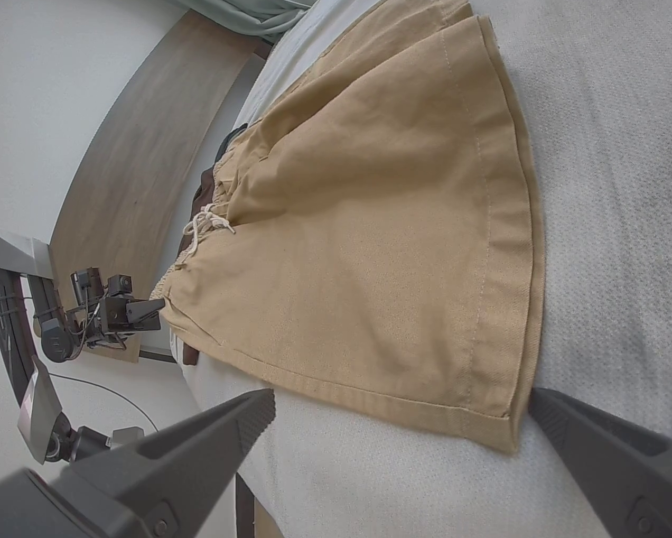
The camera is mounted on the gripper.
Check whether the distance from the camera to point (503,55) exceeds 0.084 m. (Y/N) Y
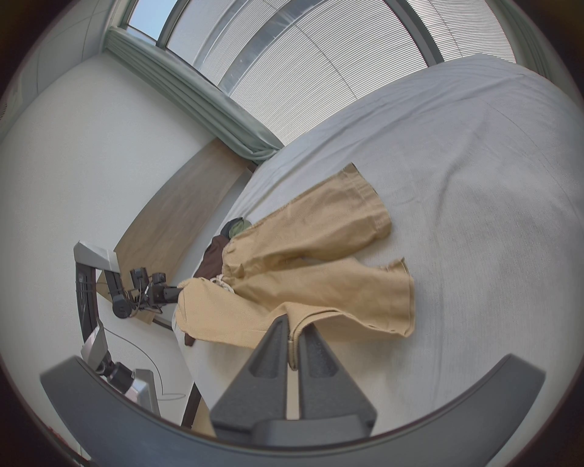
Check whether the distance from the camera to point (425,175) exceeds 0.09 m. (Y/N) Y
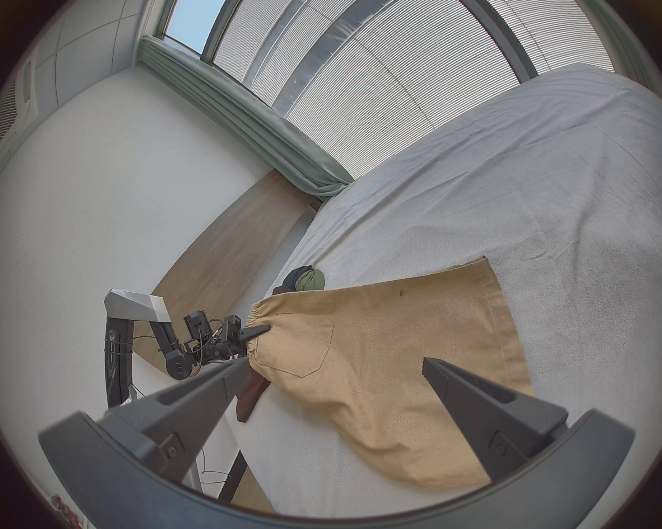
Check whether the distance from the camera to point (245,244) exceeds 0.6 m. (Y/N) Y
